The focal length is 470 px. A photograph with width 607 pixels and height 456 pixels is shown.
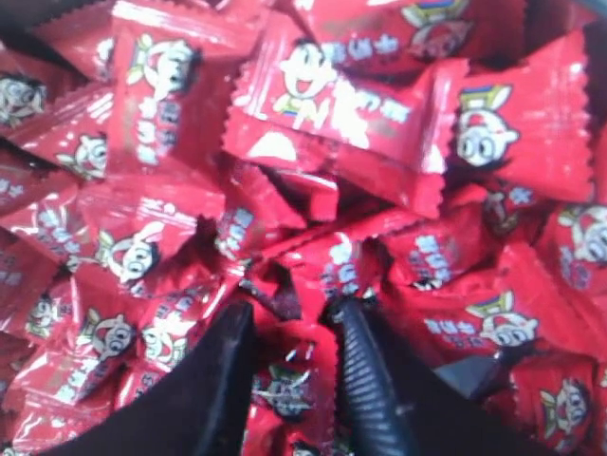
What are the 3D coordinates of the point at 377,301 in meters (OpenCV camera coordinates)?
(0.019, 0.024, 0.120)

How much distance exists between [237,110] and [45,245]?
0.071 meters

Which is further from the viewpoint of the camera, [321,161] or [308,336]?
[308,336]

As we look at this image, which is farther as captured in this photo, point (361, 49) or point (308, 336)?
point (308, 336)

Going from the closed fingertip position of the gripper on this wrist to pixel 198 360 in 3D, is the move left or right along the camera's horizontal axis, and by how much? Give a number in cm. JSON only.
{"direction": "left", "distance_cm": 1.8}

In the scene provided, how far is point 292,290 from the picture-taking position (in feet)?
0.419

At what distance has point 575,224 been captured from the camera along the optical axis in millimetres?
89

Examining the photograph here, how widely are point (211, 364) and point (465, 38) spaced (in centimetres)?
7.3

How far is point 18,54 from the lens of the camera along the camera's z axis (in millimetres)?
107

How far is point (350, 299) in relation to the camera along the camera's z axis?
114 mm

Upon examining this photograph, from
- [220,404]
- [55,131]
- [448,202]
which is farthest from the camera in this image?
[55,131]

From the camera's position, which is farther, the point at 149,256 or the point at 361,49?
the point at 149,256

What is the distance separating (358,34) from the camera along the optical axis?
8.5 centimetres

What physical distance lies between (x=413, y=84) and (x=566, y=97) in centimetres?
2.5

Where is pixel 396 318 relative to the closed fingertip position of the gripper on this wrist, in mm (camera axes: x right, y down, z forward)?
(25, -3, 2)

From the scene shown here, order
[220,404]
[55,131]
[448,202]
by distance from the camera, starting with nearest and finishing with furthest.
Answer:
[220,404] → [448,202] → [55,131]

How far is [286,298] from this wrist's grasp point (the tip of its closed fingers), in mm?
11

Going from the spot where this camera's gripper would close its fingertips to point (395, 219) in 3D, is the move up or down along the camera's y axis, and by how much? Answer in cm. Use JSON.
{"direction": "up", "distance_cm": 2.9}

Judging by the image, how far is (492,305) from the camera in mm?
106

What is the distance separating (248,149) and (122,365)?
8.2 centimetres

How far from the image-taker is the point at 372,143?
3.21 inches

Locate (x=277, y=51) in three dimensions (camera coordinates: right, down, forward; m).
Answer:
(-0.005, -0.031, 0.092)

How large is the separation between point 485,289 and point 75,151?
0.103 meters

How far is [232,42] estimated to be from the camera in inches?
3.67

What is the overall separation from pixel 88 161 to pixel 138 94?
0.033 metres

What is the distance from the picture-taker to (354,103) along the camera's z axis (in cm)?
8.3

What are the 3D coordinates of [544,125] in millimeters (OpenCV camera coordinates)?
(41, -14, 79)
